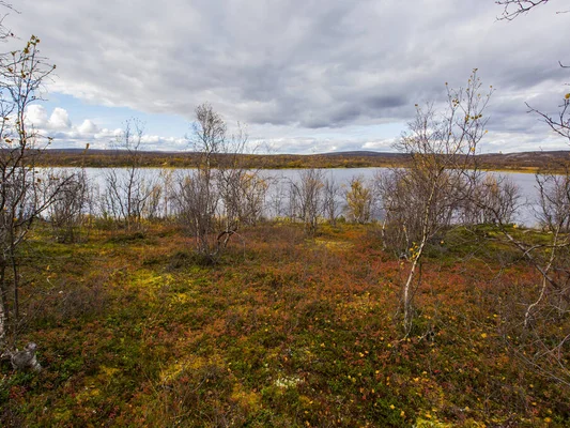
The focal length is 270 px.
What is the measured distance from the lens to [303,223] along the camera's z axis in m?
23.2

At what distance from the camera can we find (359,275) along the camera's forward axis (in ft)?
34.2

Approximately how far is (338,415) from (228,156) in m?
13.1

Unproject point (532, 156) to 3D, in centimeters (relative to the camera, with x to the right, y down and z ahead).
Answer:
(612, -142, 684)

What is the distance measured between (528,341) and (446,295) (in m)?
2.50

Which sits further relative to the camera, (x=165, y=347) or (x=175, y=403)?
(x=165, y=347)

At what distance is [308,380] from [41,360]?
4.80 meters

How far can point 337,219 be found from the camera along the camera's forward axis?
95.1 ft

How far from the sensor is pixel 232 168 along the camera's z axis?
46.6 feet

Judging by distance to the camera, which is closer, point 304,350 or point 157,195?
point 304,350

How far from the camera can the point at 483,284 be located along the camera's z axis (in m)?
9.43

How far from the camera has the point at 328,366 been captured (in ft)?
17.1

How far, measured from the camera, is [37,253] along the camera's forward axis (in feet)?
32.5

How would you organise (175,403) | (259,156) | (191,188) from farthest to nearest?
(259,156) → (191,188) → (175,403)

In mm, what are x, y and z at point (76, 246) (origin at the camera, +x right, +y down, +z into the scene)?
(-9859, 1538, 12777)

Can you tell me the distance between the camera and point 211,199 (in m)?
11.4

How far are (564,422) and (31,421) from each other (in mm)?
7704

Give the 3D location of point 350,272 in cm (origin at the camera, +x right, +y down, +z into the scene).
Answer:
(252, 226, 1064)

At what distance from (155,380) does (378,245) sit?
42.4 ft

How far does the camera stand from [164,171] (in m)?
24.8

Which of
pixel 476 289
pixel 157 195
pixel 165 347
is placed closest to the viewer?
pixel 165 347

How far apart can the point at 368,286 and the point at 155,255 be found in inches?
335

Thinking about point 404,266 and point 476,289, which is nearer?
point 476,289
